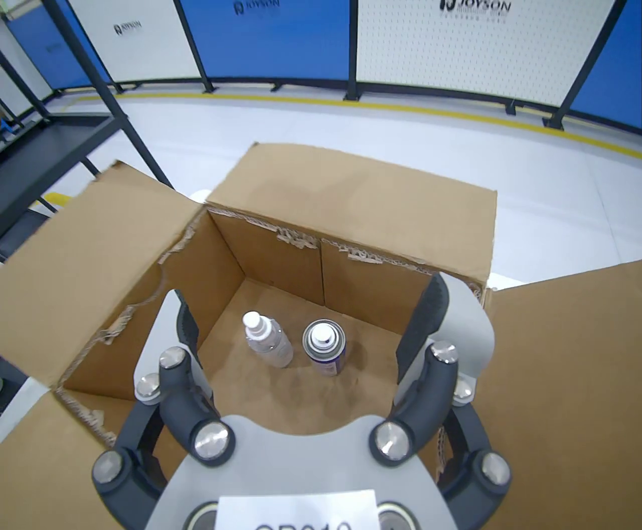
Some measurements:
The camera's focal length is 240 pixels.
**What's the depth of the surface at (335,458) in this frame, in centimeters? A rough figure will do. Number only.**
5

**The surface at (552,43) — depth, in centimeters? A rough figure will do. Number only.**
125

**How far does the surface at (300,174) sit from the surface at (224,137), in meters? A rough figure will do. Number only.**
1.80

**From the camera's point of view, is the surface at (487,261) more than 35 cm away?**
nope

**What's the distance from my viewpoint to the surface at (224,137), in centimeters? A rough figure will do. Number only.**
175

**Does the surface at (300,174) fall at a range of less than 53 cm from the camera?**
yep

